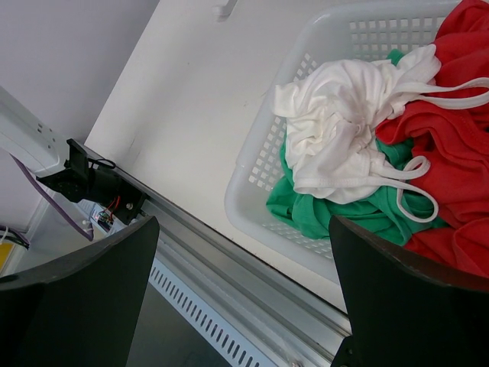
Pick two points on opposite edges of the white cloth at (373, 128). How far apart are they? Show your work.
Real span ≈ 12.5 cm
Edge pixels: (357, 199), (389, 61)
Span in the image = √((389 - 357)² + (199 - 61)²) = 142 px
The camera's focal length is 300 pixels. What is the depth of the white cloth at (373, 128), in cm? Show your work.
Distance = focal length · real span / span in the image = 300 · 12.5 / 142 = 26.4 cm
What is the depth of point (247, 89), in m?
0.506
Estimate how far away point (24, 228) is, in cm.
79.4
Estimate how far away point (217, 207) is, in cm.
46.2
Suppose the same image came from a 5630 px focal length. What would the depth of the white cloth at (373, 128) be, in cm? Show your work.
Distance = focal length · real span / span in the image = 5630 · 12.5 / 142 = 495.6 cm
